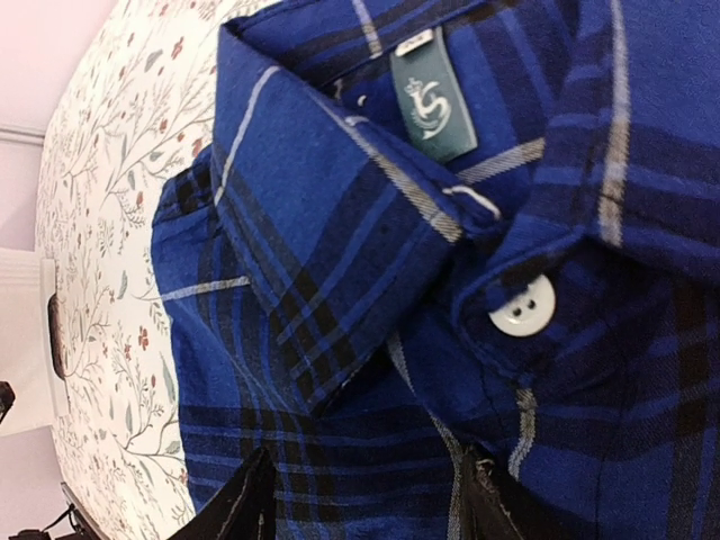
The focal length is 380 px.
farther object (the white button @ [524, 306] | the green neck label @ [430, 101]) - The green neck label.
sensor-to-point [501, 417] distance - 7.6 cm.
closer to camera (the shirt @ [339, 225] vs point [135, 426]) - The shirt @ [339, 225].
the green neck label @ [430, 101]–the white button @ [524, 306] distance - 6.4 cm.
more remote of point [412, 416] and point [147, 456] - Point [147, 456].
